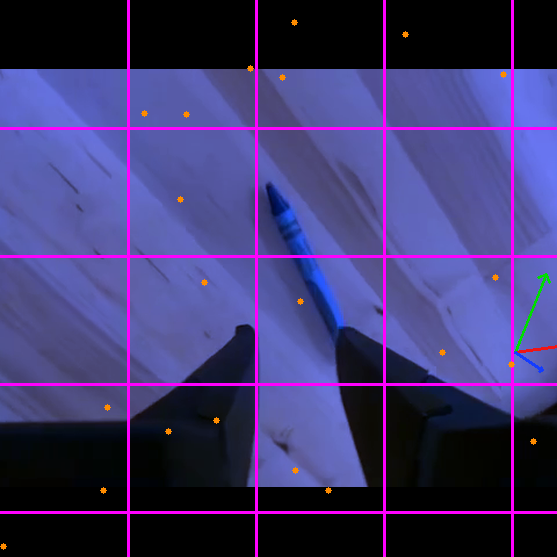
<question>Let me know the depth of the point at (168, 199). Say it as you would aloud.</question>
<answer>six inches</answer>
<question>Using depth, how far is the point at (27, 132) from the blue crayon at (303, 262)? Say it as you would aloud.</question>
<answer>five inches</answer>
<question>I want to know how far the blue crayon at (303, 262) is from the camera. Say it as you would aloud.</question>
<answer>six inches</answer>
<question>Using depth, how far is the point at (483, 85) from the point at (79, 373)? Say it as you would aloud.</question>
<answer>eight inches</answer>
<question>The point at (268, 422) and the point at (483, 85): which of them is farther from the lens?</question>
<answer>the point at (268, 422)</answer>
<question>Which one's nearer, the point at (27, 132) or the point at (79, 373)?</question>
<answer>the point at (27, 132)</answer>
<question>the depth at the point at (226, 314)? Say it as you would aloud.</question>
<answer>seven inches</answer>
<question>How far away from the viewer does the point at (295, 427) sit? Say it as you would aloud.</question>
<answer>eight inches</answer>
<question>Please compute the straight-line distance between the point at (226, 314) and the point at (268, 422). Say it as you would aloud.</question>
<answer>three inches</answer>
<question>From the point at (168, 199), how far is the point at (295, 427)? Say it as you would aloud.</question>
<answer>five inches</answer>
